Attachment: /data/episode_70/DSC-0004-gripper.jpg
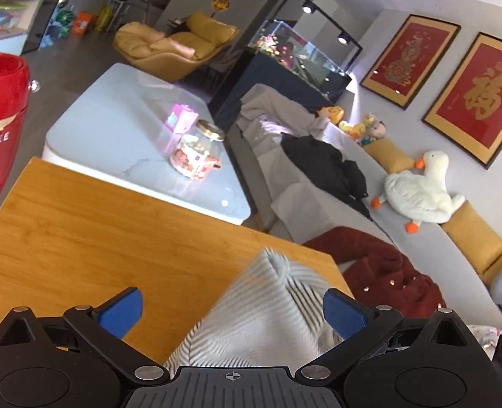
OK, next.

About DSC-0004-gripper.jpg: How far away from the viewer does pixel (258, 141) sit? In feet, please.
It's 6.2 feet away.

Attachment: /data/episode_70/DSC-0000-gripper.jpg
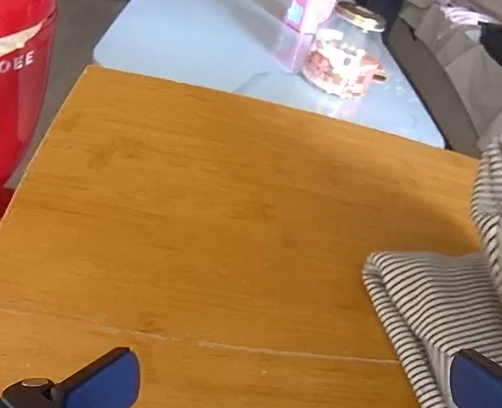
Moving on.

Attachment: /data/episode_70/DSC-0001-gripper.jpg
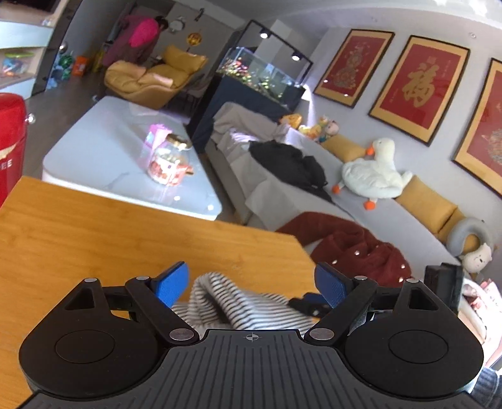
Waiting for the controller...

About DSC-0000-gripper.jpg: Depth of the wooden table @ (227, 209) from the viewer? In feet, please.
Its depth is about 1.0 feet.

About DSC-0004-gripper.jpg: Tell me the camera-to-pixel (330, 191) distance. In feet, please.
It's 4.8 feet away.

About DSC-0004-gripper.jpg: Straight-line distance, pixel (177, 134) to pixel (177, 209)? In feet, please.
Around 2.0 feet.

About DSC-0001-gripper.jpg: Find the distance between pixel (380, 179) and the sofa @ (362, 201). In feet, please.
About 0.7 feet, straight-line.

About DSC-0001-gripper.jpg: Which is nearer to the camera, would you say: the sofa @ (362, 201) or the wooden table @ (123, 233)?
Going with the wooden table.

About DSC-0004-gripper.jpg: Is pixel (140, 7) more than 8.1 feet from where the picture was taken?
yes

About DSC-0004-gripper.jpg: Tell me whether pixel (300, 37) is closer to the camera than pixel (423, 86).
no

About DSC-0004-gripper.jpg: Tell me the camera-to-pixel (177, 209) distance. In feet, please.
1.3 feet or so.

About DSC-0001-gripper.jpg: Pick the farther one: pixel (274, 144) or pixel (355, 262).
That's pixel (274, 144).

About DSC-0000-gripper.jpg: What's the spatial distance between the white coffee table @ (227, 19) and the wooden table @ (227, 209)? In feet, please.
Roughly 2.4 feet in a straight line.

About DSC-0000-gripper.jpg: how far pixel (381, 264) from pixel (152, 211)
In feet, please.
That's roughly 0.5 feet.

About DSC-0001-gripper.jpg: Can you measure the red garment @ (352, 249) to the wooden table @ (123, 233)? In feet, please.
Somewhere around 2.6 feet.

